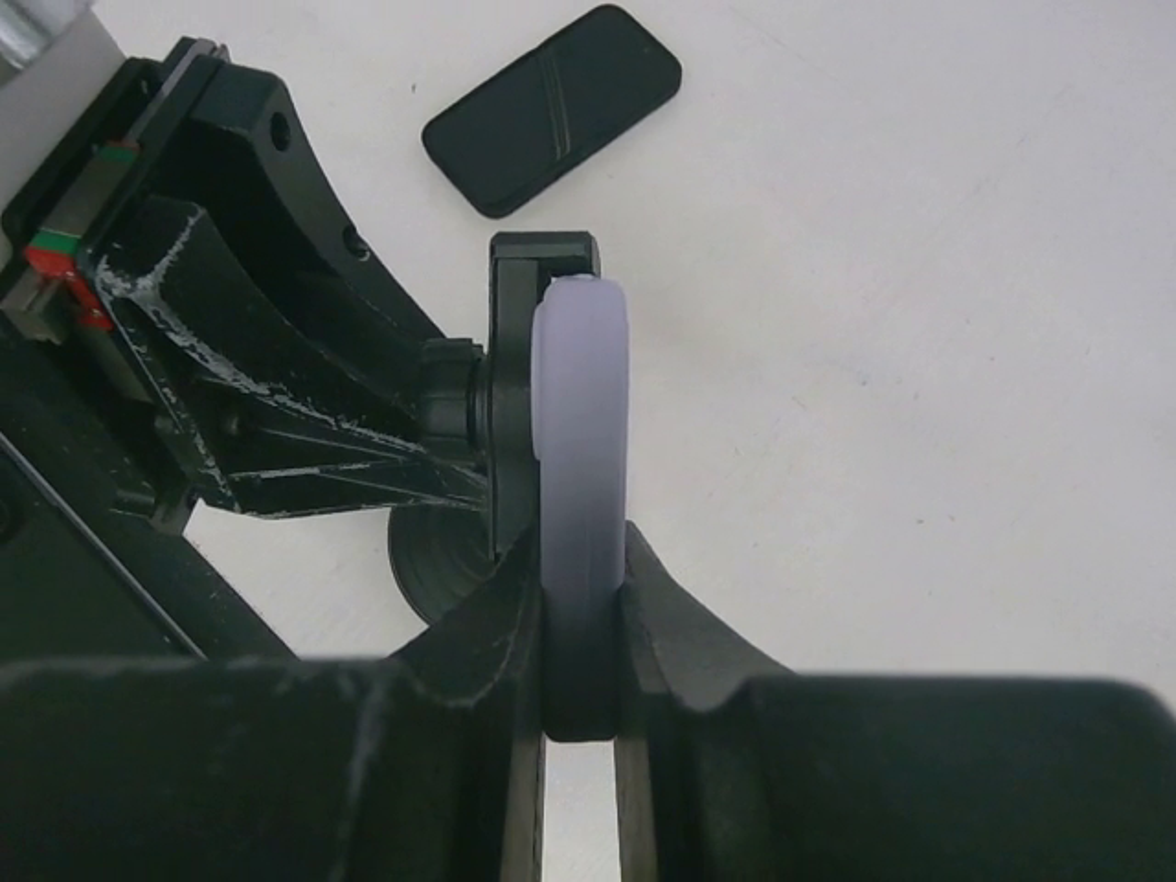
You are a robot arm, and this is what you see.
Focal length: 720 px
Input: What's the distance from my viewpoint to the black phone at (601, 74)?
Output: 16.7 inches
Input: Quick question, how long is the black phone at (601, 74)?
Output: 6.0 inches
